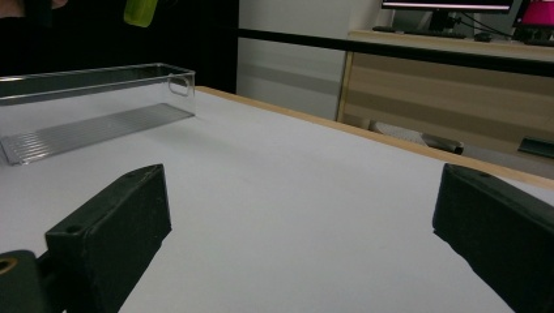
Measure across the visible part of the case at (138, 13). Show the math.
Physical size ≈ 3.8 cm
Opposite edges: (124, 13), (153, 13)
Size in pixels = 153 - 124 = 29 px
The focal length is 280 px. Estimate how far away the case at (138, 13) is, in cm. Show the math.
Distance from the camera = focal length × physical size / size in pixels = 280 × 3.8 / 29 = 36.7 cm
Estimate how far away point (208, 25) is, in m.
1.425
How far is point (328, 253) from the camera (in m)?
0.221
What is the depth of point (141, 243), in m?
0.076
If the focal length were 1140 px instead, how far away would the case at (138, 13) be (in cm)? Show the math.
Distance from the camera = focal length × physical size / size in pixels = 1140 × 3.8 / 29 = 149.4 cm
